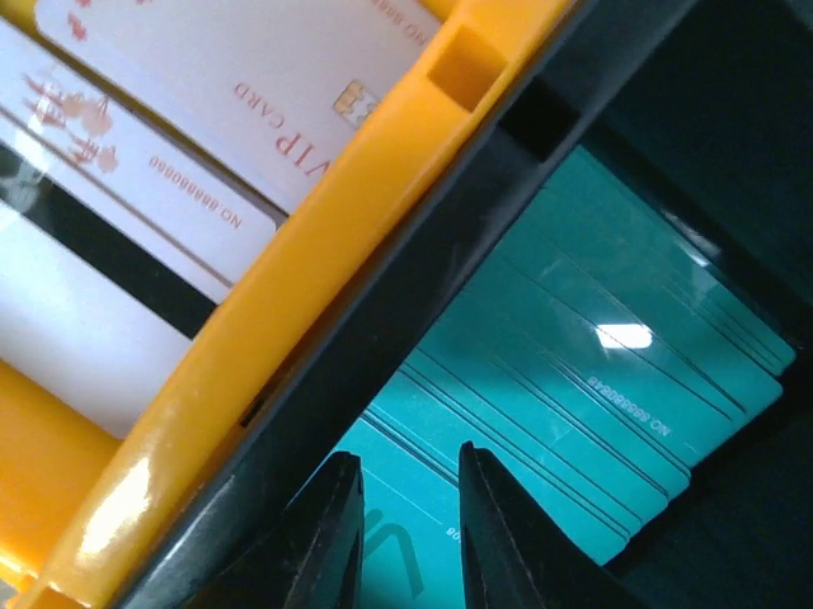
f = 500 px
[request] Sideways, where's the yellow plastic tray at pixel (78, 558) compared to the fingertips? Give it in inches. No need to be exact. Spell it out.
[reply] two inches to the left
